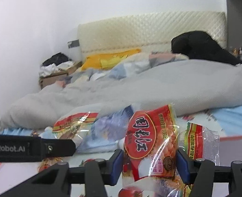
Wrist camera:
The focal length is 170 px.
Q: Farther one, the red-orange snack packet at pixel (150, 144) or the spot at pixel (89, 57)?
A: The spot at pixel (89, 57), by depth.
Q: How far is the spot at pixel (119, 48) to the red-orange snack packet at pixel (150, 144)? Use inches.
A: My estimate is 77.6 in.
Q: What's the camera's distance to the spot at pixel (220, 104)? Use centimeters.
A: The camera is 69.6 cm from the spot at pixel (220, 104).
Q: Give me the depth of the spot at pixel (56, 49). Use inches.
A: The camera is 89.0 in from the spot at pixel (56, 49).
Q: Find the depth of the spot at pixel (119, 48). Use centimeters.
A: Maybe 200.3 cm.
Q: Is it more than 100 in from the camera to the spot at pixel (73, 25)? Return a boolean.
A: False
